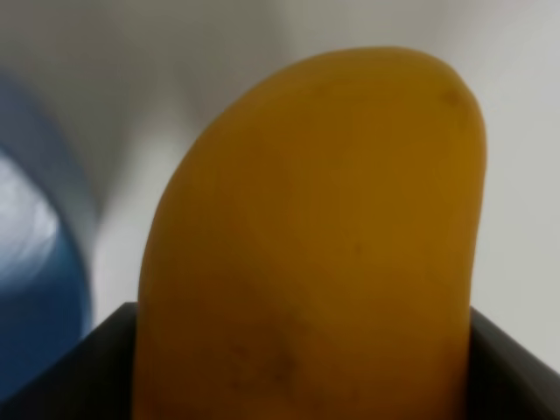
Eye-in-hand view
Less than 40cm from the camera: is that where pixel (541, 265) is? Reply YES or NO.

YES

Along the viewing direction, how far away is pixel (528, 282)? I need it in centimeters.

24cm from the camera.

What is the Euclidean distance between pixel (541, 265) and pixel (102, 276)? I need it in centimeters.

Looks like 18cm.

